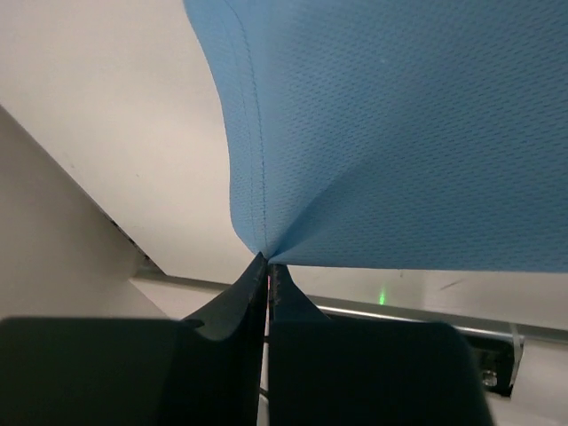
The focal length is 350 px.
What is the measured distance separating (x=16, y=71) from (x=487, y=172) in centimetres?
27.1

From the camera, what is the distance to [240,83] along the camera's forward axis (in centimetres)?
16.1

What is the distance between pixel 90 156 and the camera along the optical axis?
10.32 inches

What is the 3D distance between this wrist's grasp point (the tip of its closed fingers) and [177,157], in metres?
0.113

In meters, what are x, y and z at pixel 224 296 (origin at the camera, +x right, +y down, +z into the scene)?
(-0.016, 0.022, 0.094)

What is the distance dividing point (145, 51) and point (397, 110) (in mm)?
128

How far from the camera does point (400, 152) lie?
0.127m

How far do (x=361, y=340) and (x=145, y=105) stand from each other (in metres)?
0.203

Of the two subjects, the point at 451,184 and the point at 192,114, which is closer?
the point at 451,184

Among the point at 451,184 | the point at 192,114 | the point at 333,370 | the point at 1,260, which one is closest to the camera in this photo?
the point at 333,370

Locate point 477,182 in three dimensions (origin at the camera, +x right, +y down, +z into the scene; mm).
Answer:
(70, -12, 126)

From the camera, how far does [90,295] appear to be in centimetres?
37.8

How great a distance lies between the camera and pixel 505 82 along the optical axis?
11.1cm

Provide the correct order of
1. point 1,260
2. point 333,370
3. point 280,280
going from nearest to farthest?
1. point 333,370
2. point 280,280
3. point 1,260

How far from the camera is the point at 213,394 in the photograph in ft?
0.166

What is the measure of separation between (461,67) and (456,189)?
4.2 cm

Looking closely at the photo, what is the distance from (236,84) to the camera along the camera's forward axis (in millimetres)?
163

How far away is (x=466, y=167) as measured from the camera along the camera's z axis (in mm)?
125

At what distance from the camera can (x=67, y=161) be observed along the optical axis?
0.280m

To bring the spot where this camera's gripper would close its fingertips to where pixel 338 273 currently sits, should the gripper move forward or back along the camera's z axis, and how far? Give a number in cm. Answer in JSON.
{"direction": "forward", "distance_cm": 11.3}

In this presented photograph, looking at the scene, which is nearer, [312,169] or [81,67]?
[312,169]

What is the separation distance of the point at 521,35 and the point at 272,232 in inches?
4.15

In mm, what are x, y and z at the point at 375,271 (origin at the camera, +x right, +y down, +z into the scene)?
(64, 38, 243)

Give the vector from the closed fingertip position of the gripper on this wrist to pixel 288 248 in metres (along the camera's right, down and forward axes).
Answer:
(0.008, -0.004, -0.005)

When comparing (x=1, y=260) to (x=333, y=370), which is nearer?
(x=333, y=370)

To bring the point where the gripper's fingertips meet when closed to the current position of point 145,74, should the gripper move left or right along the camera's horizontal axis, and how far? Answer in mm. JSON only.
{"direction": "left", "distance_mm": 67}

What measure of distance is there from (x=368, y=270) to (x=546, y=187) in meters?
0.138
